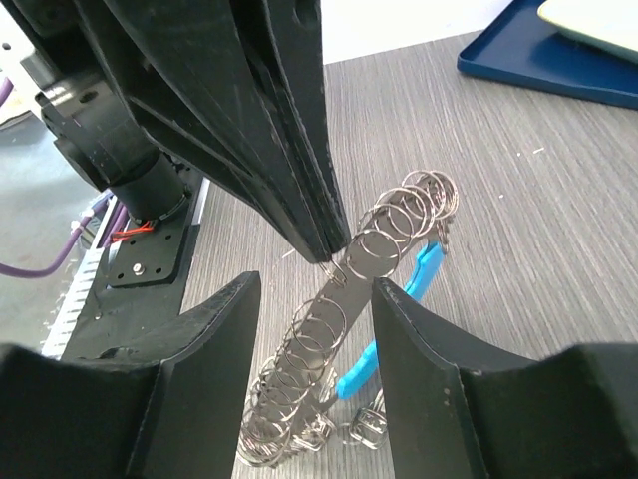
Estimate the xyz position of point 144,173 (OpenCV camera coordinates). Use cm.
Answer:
(-16.0, -6.0, 35.2)

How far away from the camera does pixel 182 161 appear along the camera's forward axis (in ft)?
0.442

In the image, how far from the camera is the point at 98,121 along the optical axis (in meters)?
0.301

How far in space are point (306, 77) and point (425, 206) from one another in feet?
0.281

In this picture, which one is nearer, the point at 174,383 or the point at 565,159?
the point at 174,383

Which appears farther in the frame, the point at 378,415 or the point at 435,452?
the point at 378,415

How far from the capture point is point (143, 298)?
1.144ft

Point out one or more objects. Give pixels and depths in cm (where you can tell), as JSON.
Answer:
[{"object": "light-blue plastic strip", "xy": [358, 372], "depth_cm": 23.5}, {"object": "keyring", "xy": [337, 272]}]

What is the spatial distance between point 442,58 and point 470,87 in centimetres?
7.5

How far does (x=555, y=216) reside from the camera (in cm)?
30.8

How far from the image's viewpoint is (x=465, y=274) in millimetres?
294

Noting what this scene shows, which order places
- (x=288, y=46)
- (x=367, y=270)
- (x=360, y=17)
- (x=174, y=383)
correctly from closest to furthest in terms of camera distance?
(x=174, y=383)
(x=288, y=46)
(x=367, y=270)
(x=360, y=17)

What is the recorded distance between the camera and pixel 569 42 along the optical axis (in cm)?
43.6

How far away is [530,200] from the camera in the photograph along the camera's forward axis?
1.057ft

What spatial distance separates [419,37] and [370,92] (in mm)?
131

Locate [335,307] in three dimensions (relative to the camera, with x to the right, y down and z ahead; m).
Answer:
(0.006, 0.028, 0.158)

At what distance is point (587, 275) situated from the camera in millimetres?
272

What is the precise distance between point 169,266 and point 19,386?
13.31 inches
